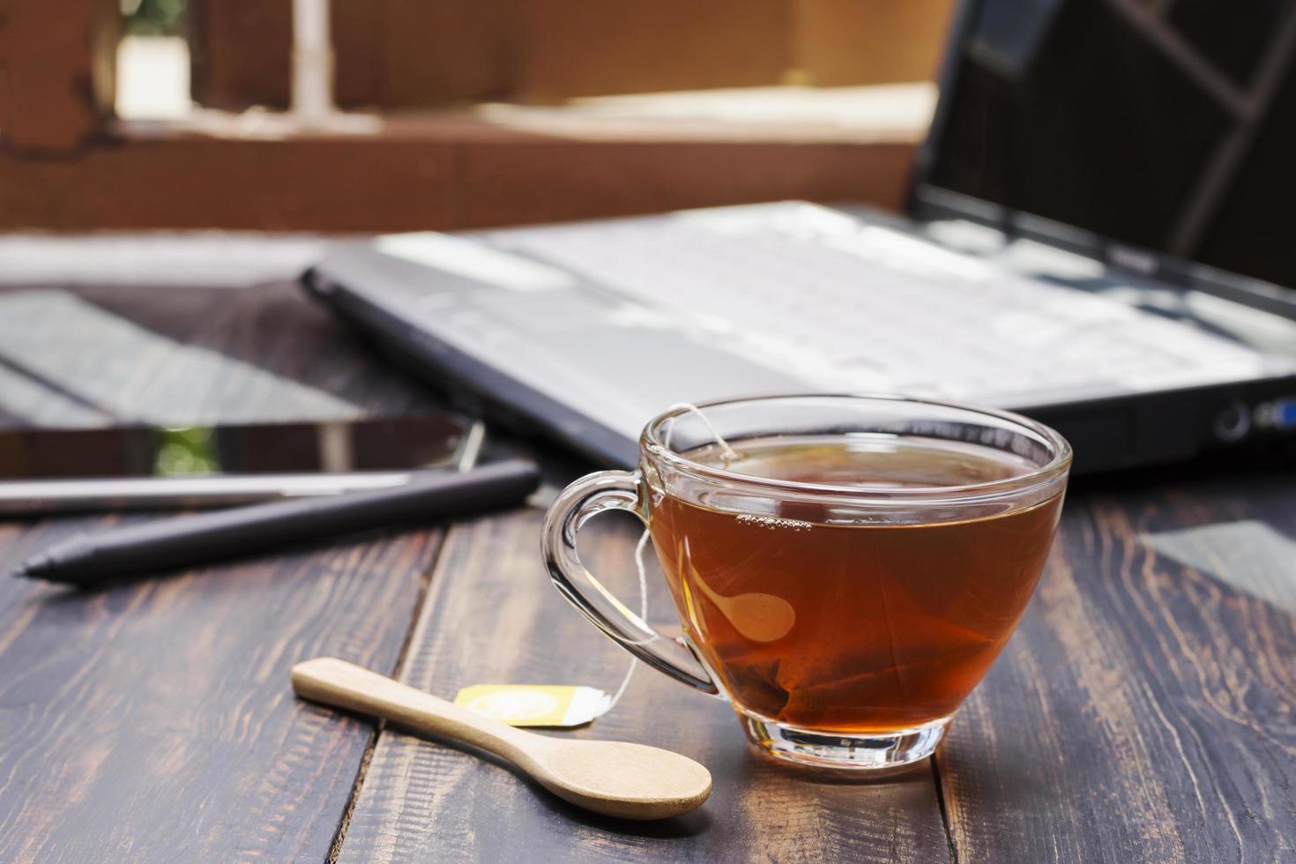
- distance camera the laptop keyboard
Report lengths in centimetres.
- Approximately 67.0 centimeters.
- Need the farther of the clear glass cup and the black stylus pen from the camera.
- The black stylus pen sits farther back.
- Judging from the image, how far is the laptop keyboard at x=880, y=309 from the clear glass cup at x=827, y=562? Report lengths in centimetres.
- Roughly 27.9 centimeters in a straight line.
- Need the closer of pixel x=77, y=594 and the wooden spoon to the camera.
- The wooden spoon, it seems.
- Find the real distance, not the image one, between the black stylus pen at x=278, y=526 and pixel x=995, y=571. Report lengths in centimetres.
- Around 20.3 centimeters, point to point.
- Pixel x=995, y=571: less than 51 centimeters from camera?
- Yes.
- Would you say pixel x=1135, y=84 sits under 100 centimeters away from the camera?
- Yes.
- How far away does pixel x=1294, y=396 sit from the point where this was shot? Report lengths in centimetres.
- Roughly 58.6 centimeters from the viewpoint.
